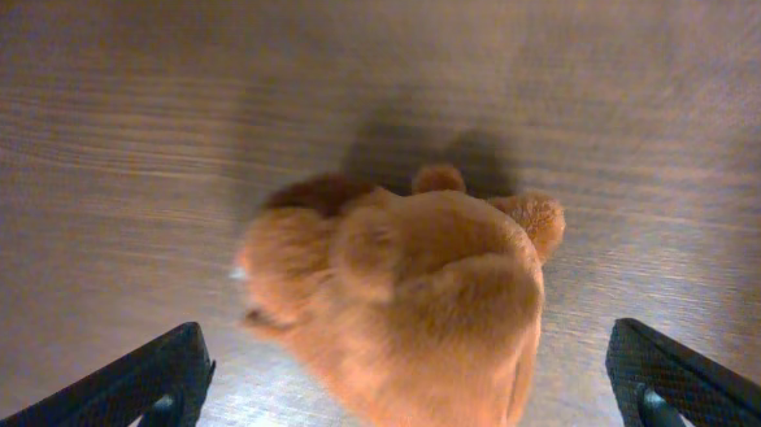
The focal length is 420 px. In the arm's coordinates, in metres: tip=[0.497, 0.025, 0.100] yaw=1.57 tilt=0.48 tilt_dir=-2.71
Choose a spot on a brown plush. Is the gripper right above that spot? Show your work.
Brown plush: pixel (395, 284)
Where the gripper would land: (431, 306)
Gap right in the image ≈ -0.011 m
Gap up in the image ≈ 0.006 m
Image right, in the arm's axes = (cos(yaw), sin(yaw)) = (cos(1.57), sin(1.57)) = (0.001, 1.000)
Image up, in the arm's axes = (-sin(yaw), cos(yaw)) = (-1.000, 0.001)
Move = gap right × image right + gap up × image up = -0.011 × (0.001, 1.000) + 0.006 × (-1.000, 0.001) = (-0.006, -0.011) m
New position = tip + move = (0.497, 0.025) + (-0.006, -0.011) = (0.491, 0.014) m
Distance to move = √((-0.006)² + (-0.011)²) = 0.013 m
Lined up (within 0.02 m)? 0.013 < 0.02, so yes
